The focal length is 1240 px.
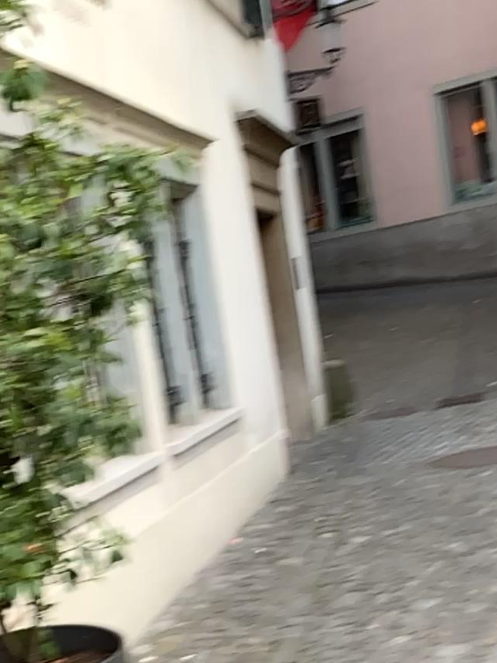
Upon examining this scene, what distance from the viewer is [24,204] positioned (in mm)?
2704

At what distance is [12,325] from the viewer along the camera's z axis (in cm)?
276

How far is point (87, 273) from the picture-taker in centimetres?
280

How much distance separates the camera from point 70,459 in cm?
300
